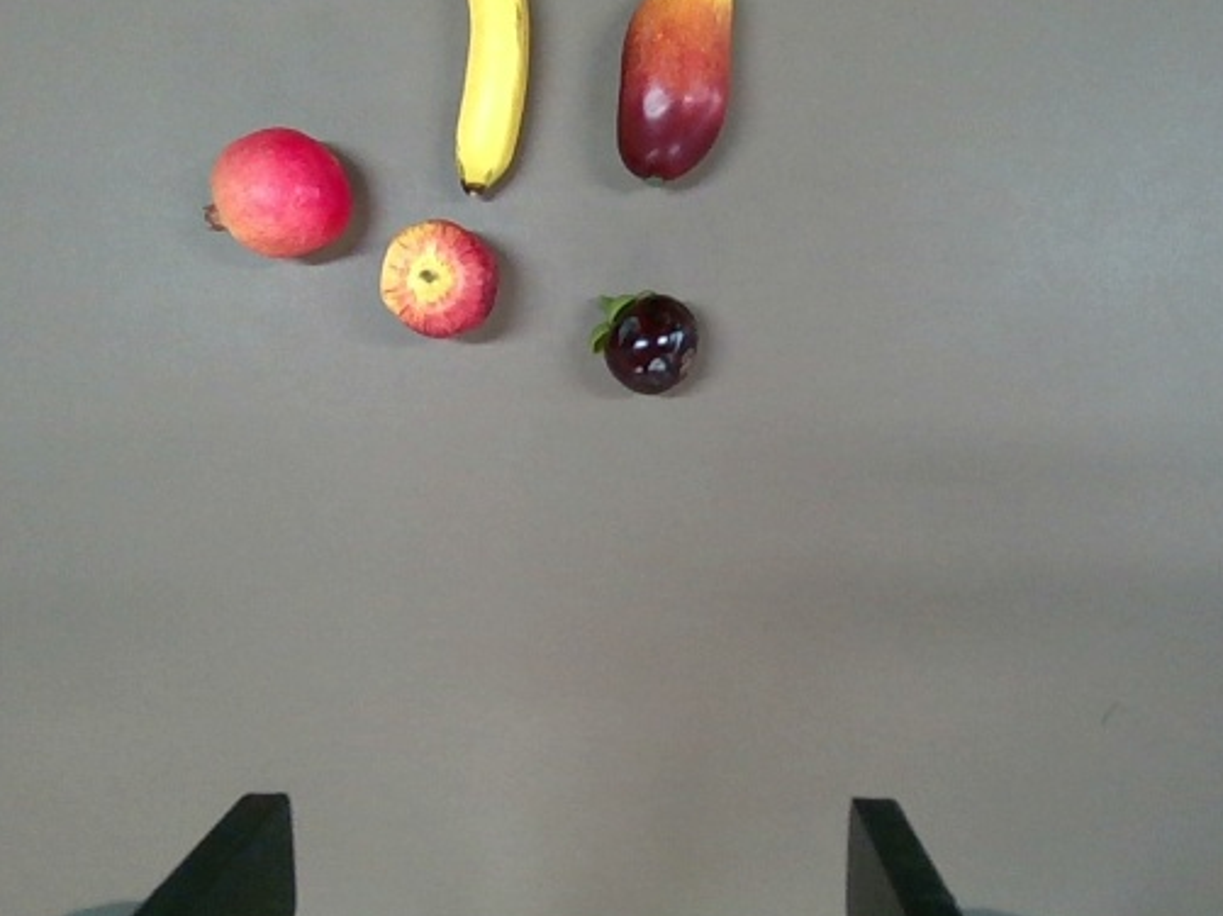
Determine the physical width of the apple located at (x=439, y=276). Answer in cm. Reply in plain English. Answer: In reality, the apple located at (x=439, y=276) is 6.8 cm wide.
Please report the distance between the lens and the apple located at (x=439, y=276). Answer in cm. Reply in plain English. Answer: The distance between the lens and the apple located at (x=439, y=276) is 55.4 cm.
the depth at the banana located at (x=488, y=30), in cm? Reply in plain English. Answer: In camera coordinates, the banana located at (x=488, y=30) has a depth of 55.3 cm.
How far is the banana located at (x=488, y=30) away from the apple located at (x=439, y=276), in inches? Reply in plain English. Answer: The real-world distance between the banana located at (x=488, y=30) and the apple located at (x=439, y=276) is approximately 5.8 in.
